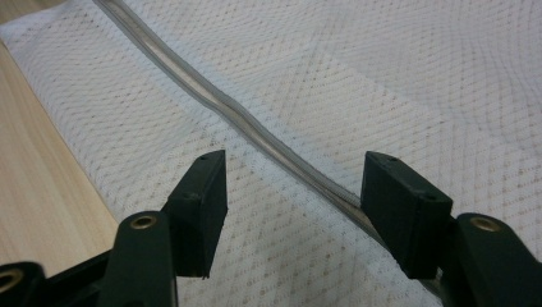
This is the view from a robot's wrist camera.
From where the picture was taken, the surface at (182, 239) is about seven centimetres away.
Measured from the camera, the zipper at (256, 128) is sixteen centimetres away.
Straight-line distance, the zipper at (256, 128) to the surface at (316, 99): four centimetres.
